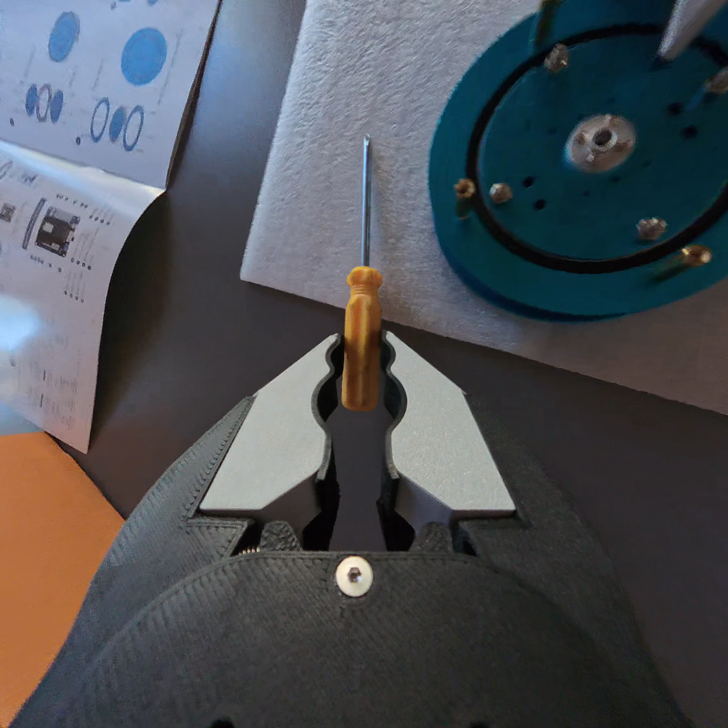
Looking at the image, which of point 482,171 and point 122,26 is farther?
point 122,26

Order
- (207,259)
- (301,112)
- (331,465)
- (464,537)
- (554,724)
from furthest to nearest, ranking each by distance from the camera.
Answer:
1. (207,259)
2. (301,112)
3. (331,465)
4. (464,537)
5. (554,724)

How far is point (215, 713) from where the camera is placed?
3.8 centimetres

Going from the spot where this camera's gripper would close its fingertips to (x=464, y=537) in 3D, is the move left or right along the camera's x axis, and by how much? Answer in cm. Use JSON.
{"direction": "right", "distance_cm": 2.1}

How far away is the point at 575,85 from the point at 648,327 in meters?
0.098

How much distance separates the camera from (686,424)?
4.96 inches

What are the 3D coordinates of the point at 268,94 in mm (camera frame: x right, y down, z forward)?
(-58, -165, 187)

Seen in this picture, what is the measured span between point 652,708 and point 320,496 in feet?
0.197

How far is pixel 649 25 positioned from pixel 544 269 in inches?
3.54

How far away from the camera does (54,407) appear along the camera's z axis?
23.3 cm

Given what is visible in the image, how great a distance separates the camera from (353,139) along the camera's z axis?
0.550 ft

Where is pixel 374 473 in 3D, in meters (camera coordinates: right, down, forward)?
(0.006, 0.059, 0.165)

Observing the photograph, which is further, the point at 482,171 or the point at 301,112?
the point at 301,112

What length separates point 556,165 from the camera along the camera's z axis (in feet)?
0.377

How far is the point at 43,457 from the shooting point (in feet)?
0.733

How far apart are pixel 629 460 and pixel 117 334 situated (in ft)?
1.032

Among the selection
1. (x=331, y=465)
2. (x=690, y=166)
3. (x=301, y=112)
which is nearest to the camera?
(x=331, y=465)

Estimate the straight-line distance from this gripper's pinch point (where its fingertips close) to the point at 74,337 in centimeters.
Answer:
21.5

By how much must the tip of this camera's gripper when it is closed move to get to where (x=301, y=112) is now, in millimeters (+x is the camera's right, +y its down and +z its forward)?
(-36, -132, 25)

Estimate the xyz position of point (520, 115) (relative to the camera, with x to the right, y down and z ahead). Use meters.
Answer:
(0.061, -0.096, 0.119)

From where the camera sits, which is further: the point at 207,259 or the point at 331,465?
the point at 207,259

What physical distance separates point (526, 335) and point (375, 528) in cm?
12.6

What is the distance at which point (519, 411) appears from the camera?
0.145m

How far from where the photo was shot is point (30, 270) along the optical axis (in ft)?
0.738

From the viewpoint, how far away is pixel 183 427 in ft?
0.671

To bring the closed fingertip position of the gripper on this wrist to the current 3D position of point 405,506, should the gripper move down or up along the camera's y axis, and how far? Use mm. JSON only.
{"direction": "down", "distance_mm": 48}

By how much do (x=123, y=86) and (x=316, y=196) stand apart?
0.181m
